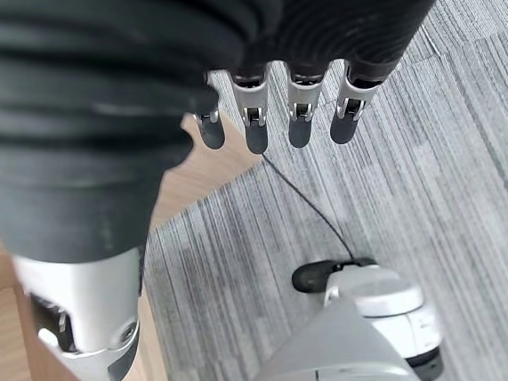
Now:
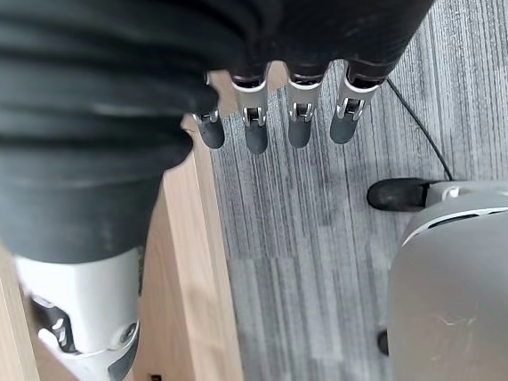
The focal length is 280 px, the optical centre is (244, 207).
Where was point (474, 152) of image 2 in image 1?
[366, 233]
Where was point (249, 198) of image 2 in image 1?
[185, 300]
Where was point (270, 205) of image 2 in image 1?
[205, 306]
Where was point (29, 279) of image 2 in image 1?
on the gripper
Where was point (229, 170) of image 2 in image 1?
[161, 278]
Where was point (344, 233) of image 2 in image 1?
[280, 322]
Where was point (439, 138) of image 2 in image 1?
[336, 225]
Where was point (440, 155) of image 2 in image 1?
[341, 238]
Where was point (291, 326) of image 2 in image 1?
out of view
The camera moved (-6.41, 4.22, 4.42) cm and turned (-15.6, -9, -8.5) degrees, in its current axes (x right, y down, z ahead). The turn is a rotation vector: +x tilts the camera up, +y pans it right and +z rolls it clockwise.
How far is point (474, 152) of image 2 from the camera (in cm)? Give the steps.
In image 1: (366, 233)
Lens distortion: small
Without the rotation = (366, 233) rotated by (15.6, 9, 8.5) degrees = (423, 178)
Parallax in x = 423 − 474 = -51 px
Pixels from centre = 423 − 244 = 179 px
Depth = (focal length × move right − pixels from centre × move ahead) / parallax = (280 × (-6.41) − 179 × 4.42) / (-51) = (-1794.8 − 791.18) / (-51) = -2585.98 / (-51) = 50.7 cm
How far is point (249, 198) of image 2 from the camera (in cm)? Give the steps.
In image 1: (185, 300)
Lens distortion: small
Without the rotation = (185, 300) rotated by (15.6, 9, 8.5) degrees = (225, 214)
Parallax in x = 225 − 249 = -24 px
Pixels from centre = 225 − 244 = -19 px
Depth = (focal length × move right − pixels from centre × move ahead) / parallax = (280 × (-6.41) − (-19) × 4.42) / (-24) = (-1794.8 − (-83.98)) / (-24) = -1710.82 / (-24) = 71.3 cm
